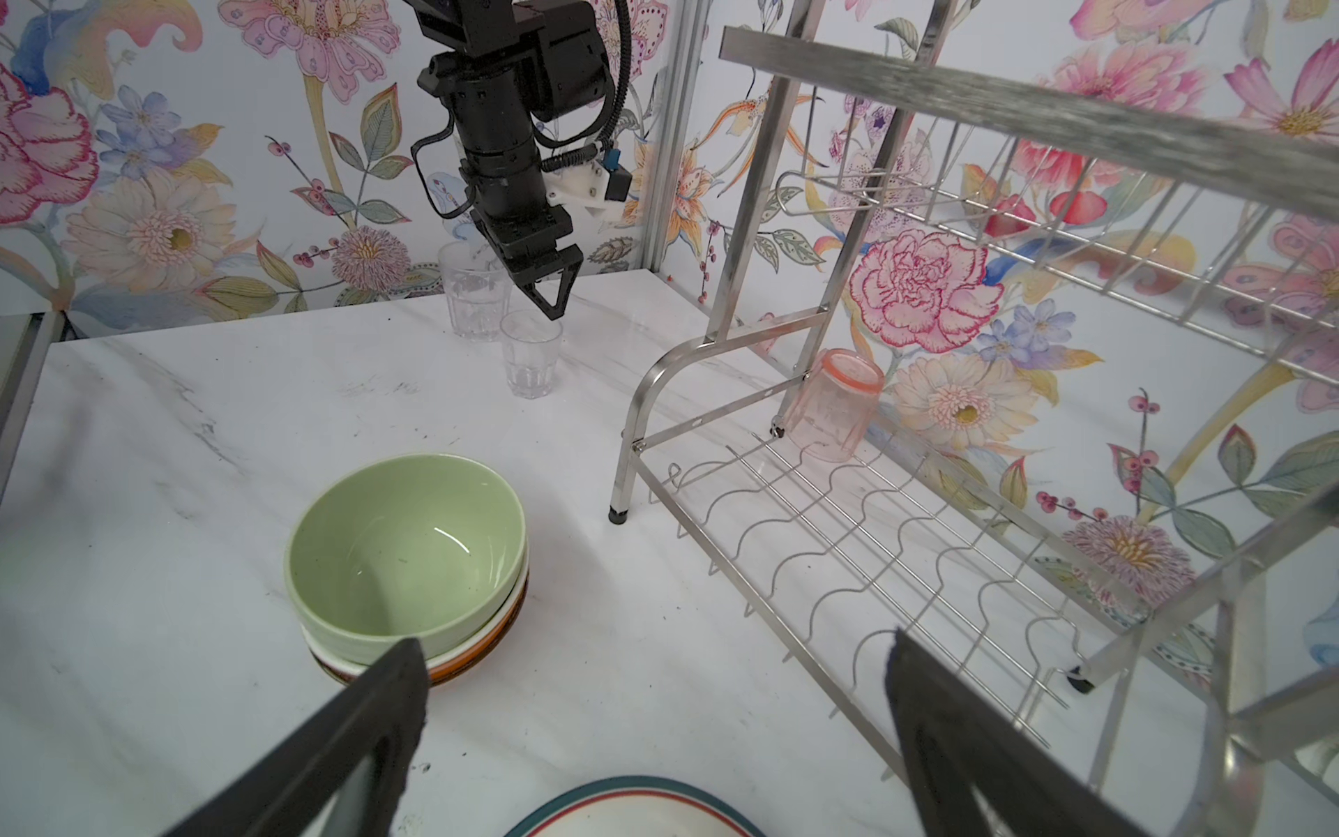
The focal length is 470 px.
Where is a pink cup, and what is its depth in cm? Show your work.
Pixel: (834, 405)
Edges: (811, 452), (863, 357)
Apparent span = √((863 - 811)² + (452 - 357)²) = 108 px
Real span ≈ 9.3 cm
Distance from the camera = focal length · real span / apparent span = 470 · 9.3 / 108 = 40.5 cm
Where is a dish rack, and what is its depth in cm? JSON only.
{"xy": [1015, 102], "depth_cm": 14.1}
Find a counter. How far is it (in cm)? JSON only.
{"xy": [182, 434], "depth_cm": 39.0}
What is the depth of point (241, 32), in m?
0.450
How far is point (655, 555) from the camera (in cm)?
38.8
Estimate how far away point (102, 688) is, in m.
0.256
